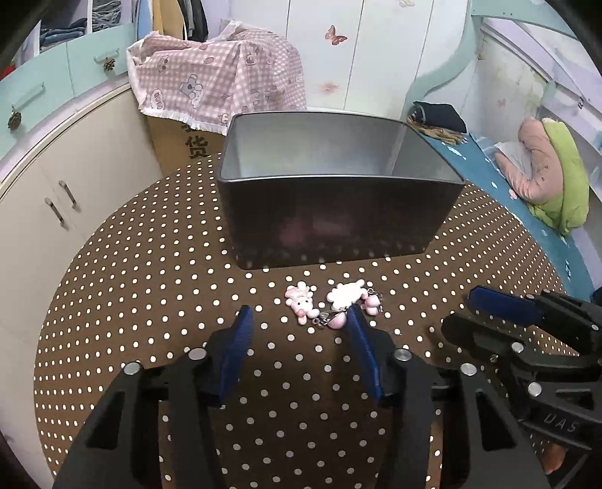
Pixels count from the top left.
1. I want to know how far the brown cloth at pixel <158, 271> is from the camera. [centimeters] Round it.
approximately 14 cm
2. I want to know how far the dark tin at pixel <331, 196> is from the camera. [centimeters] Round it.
approximately 11 cm
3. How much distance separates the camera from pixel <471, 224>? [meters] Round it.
approximately 0.19 m
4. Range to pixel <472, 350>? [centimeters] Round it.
approximately 8 cm
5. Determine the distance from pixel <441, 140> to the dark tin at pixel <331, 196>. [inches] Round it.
approximately 53 in
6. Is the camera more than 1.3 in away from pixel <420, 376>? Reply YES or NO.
YES
